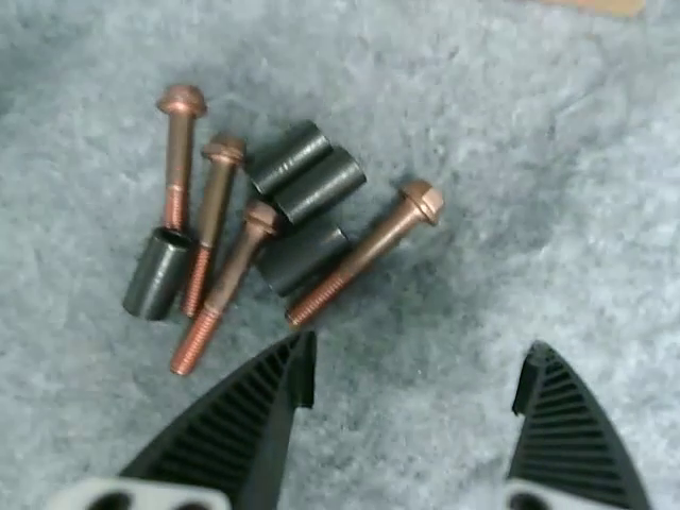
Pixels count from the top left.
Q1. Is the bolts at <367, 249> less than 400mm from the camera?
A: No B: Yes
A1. B: Yes

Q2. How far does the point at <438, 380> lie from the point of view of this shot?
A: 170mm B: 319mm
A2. A: 170mm

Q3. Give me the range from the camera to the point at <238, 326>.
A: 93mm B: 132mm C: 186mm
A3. C: 186mm

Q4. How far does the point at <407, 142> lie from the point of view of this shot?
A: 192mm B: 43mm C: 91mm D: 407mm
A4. A: 192mm

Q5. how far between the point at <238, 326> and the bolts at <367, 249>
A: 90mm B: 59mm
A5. B: 59mm

